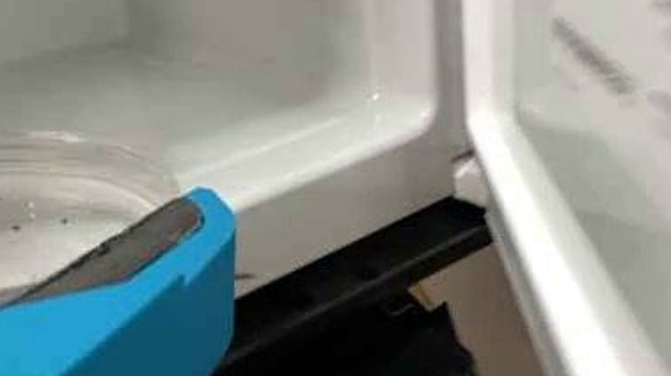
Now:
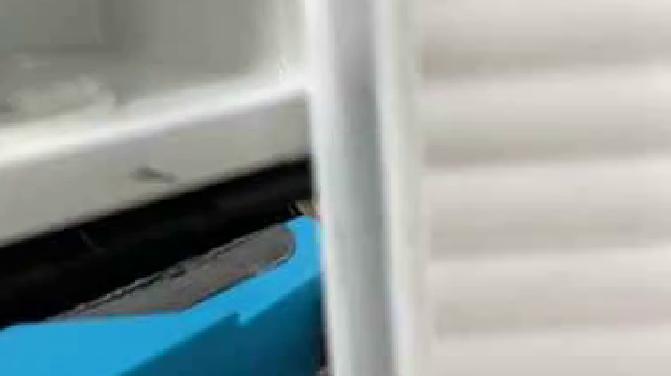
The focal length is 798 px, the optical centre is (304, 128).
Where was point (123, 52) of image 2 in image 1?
[155, 53]
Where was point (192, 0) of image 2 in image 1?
[245, 0]
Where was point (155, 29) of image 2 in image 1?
[195, 30]
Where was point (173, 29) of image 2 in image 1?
[219, 32]
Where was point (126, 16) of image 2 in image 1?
[158, 11]
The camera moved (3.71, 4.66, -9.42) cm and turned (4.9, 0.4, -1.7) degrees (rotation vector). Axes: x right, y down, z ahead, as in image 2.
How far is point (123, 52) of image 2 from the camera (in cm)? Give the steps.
In image 1: (155, 53)
Lens distortion: small
Corrected for the turn = (155, 53) rotated by (-4.9, -0.4, 1.7) degrees = (151, 117)
Disparity in y = 117 − 52 = 65 px
Pixels from centre = 117 − 128 = -11 px
Depth = (focal length × move down − pixels from centre × move ahead) ÷ disparity = (798 × 4.66 − (-11) × (-9.42)) ÷ 65 = (3718.68 − 103.62) ÷ 65 = 3615.06 ÷ 65 = 55.6 cm
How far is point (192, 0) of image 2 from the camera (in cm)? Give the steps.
In image 1: (245, 0)
Lens distortion: small
Corrected for the turn = (245, 0) rotated by (-4.9, -0.4, 1.7) degrees = (243, 67)
Disparity in y = 67 − 0 = 67 px
Pixels from centre = 67 − 128 = -61 px
Depth = (focal length × move down − pixels from centre × move ahead) ÷ disparity = (798 × 4.66 − (-61) × (-9.42)) ÷ 67 = (3718.68 − 574.62) ÷ 67 = 3144.06 ÷ 67 = 46.9 cm
